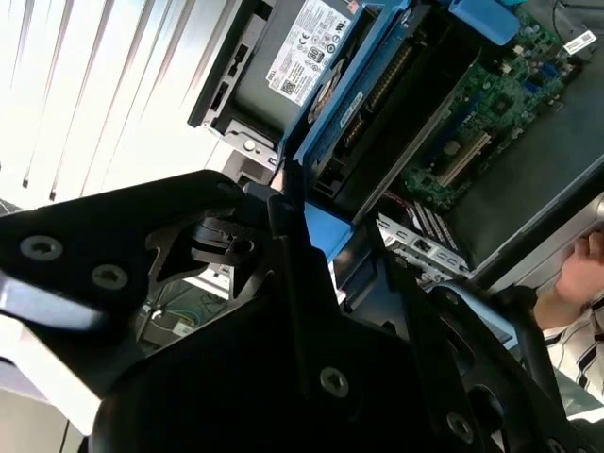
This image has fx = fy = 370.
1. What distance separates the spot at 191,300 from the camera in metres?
1.785 m.
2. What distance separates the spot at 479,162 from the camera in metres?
0.497 m.
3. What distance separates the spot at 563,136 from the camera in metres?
0.406 m.
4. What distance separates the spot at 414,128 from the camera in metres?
0.127 m.
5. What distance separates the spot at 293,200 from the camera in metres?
0.119 m.
